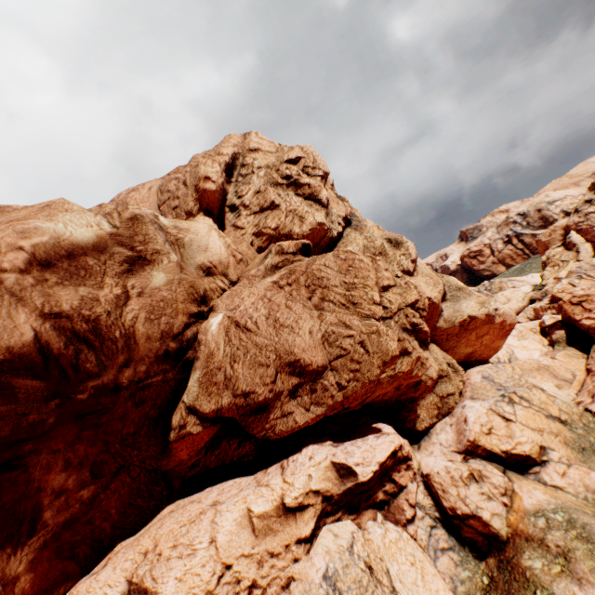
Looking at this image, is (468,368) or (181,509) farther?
(468,368)

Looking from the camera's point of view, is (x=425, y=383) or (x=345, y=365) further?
(x=425, y=383)

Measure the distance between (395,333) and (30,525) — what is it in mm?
16270

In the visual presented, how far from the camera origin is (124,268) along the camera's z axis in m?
12.0

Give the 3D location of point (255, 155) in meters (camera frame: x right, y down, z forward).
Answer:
(-3.21, -10.77, 22.61)

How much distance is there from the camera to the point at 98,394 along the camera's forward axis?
9984 millimetres

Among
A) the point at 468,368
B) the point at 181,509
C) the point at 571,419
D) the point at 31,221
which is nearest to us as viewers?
the point at 31,221

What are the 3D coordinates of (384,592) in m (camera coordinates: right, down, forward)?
(3.44, 11.70, 11.79)

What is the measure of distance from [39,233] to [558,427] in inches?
1011

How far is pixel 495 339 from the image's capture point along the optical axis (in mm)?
21688

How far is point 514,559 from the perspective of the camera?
13016mm

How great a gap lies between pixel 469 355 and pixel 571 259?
962 inches

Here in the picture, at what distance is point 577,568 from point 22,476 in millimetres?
19482

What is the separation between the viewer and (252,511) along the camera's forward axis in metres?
11.7

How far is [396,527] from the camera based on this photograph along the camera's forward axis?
15141 millimetres

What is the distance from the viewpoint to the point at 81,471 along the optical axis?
34.0 ft

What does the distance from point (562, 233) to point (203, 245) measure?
45272 millimetres

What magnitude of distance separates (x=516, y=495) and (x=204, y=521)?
14624mm

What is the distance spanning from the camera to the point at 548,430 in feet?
54.0

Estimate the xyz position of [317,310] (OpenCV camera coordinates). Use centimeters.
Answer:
(100, 63, 1493)

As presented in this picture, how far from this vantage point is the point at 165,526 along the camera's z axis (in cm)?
1195

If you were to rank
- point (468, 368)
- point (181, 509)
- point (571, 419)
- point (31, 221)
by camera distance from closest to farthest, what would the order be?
point (31, 221)
point (181, 509)
point (571, 419)
point (468, 368)
